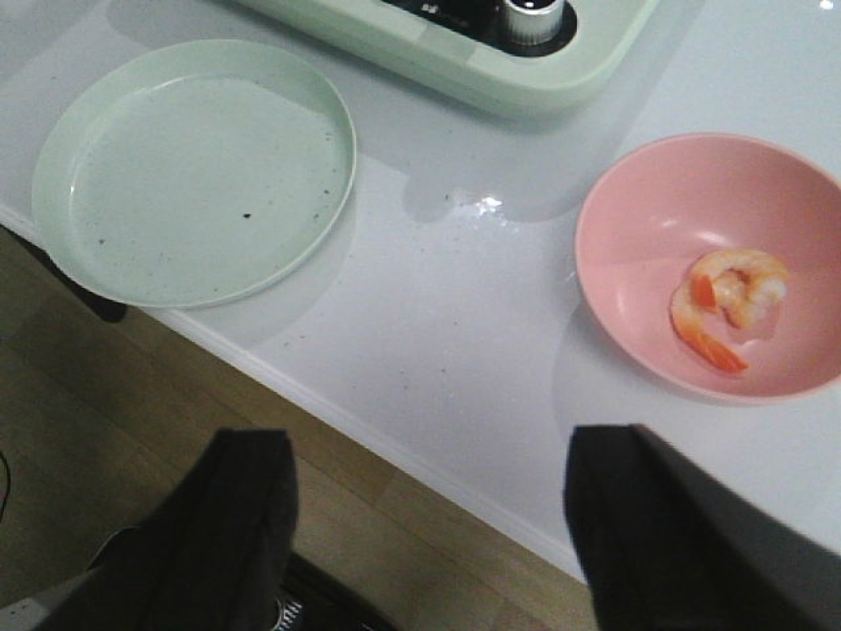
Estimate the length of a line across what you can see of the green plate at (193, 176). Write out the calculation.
True size ≈ 18.4 cm
Edges: (37, 227), (351, 122)
Apparent size = sqrt((351 - 37)^2 + (227 - 122)^2) = 331 px
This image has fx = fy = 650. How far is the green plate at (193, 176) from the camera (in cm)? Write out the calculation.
Depth = focal length * true size / apparent size = 650 * 18.4 / 331 = 36.1 cm
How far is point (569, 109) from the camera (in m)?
0.353
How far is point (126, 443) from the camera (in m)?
1.145
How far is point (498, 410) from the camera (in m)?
0.326
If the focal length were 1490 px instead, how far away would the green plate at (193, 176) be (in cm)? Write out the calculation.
Depth = focal length * true size / apparent size = 1490 * 18.4 / 331 = 82.8 cm
